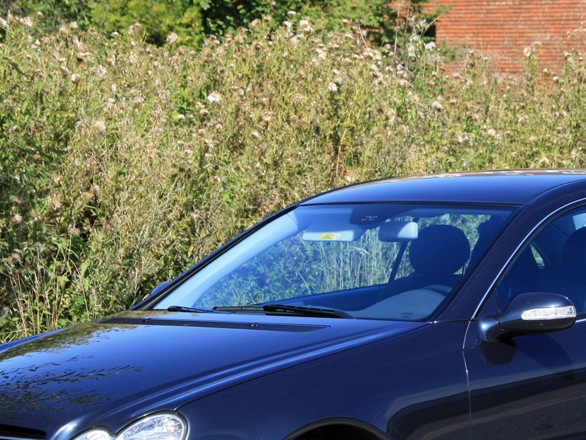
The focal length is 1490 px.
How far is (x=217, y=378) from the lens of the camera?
16.6 feet

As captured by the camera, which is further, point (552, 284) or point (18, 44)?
point (18, 44)

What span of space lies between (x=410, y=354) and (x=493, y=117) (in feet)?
25.0

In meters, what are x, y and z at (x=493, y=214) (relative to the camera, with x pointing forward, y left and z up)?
(6.01, -0.81, 0.02)

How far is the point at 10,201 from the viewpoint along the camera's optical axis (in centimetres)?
888

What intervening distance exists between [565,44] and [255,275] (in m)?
23.5

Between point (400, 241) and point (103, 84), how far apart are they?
176 inches

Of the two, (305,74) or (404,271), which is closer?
(404,271)

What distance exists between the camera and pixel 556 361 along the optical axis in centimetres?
560

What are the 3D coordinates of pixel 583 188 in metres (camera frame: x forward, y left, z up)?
(6.20, -1.22, 0.13)

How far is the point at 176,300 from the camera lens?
6.48 meters

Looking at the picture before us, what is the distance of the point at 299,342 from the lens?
17.6 feet

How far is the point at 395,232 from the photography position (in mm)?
6179

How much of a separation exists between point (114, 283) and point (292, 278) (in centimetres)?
306

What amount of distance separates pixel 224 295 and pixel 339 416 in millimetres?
1359

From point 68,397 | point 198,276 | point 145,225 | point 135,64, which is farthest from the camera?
point 135,64

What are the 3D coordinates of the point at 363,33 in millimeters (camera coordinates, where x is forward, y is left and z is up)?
(12994, -616, 1614)

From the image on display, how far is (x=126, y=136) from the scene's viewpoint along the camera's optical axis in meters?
9.45

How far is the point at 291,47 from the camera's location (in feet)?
38.6

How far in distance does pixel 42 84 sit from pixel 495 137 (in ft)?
12.6

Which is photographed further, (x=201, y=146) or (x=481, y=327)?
(x=201, y=146)

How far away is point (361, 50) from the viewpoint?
12.5 metres

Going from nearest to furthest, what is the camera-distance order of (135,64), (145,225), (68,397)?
(68,397), (145,225), (135,64)
